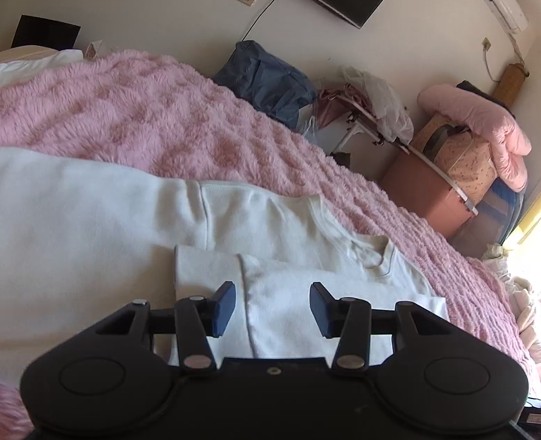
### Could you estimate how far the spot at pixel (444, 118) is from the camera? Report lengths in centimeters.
128.0 centimeters

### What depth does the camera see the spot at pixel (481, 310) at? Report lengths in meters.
0.593 meters

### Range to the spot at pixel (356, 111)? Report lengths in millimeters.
1352 millimeters

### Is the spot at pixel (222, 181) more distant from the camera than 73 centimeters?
no

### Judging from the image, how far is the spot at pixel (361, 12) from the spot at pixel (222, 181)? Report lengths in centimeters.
151.1 centimeters

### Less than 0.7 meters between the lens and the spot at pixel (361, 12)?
no

